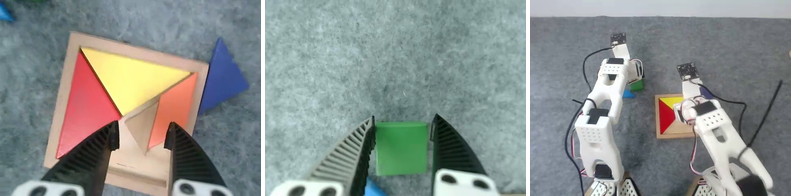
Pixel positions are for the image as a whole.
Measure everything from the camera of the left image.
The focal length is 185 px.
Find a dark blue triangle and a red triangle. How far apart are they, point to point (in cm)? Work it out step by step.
Dark blue triangle: pixel (222, 79), depth ≈ 15.6 cm
Red triangle: pixel (85, 107), depth ≈ 16.4 cm
Gap across the image ≈ 11.9 cm
Depth gap = 16.4 - 15.6 = 0.8 cm
Straight-line distance = √(gap across the image² + depth gap²) = √(11.9² + 0.8²) = 11.9 cm
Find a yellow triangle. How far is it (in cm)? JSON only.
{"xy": [130, 77], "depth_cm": 16.0}
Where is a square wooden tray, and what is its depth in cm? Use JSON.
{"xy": [73, 49], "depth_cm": 16.4}
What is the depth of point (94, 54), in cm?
16.2
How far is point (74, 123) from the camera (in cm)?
16.6
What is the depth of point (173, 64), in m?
0.158
